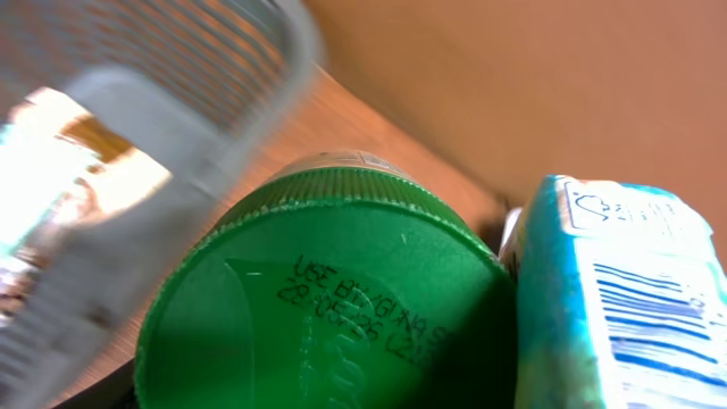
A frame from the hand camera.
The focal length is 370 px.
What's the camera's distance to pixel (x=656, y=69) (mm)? roughly 369 millimeters
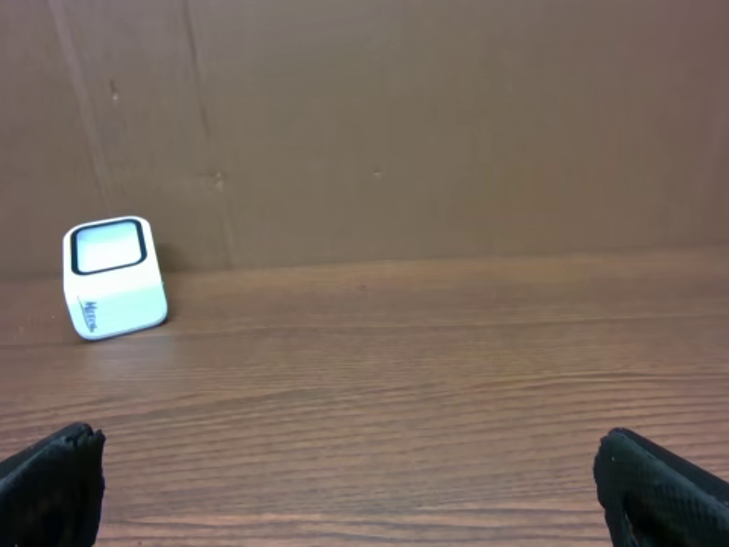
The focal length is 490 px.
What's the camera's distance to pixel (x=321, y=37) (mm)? roughly 531 millimeters
